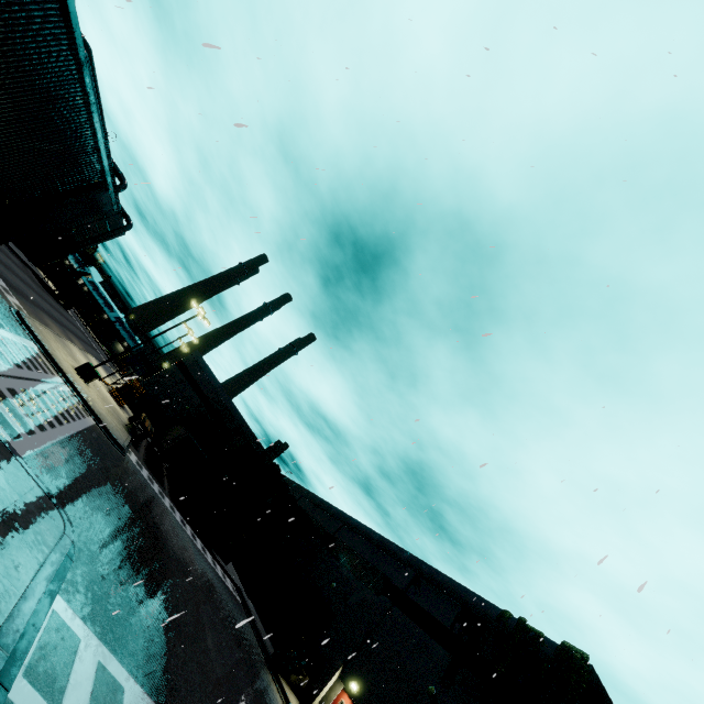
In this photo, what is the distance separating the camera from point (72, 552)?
8672 mm

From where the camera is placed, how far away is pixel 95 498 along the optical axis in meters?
12.9

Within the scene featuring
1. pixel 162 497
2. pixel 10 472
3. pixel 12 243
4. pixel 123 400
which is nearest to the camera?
pixel 10 472

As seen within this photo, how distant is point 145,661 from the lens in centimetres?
864

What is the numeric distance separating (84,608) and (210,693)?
19.9 feet

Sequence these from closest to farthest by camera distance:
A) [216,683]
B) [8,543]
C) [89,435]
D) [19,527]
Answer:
[8,543] → [19,527] → [216,683] → [89,435]

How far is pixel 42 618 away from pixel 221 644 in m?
12.2

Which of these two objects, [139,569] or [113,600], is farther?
[139,569]

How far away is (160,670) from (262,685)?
11.3 meters

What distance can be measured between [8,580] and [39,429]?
8.58 metres

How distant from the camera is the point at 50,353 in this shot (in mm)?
21406

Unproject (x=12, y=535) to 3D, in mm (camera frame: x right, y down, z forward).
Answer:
(-6379, 3443, 6617)

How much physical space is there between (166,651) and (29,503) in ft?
19.4

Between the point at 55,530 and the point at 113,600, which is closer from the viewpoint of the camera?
the point at 55,530

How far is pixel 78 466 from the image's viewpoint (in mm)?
13578

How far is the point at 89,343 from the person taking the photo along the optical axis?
6125 centimetres

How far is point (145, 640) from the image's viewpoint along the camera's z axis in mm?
9336

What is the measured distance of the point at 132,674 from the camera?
7.77 metres

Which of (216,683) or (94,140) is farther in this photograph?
(216,683)

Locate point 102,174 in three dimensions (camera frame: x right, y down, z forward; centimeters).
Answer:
(-519, -370, 733)

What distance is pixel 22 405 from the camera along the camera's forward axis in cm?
1245

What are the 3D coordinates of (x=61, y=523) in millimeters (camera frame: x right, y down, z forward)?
(-7148, 4203, 8648)

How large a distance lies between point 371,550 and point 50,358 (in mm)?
26727
